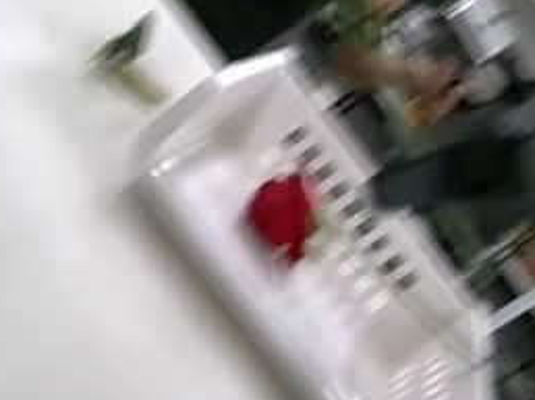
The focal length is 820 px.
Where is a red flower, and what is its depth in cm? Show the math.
Location: (285, 214)
Edge pixels: (260, 187), (308, 235)
Apparent size = √((308 − 260)² + (235 − 187)²) = 68 px
True size ≈ 6.4 cm
Depth = focal length × true size / apparent size = 820 × 6.4 / 68 = 77.2 cm
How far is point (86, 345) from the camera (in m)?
0.504
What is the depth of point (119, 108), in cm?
75.2
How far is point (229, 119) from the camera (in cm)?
89.0
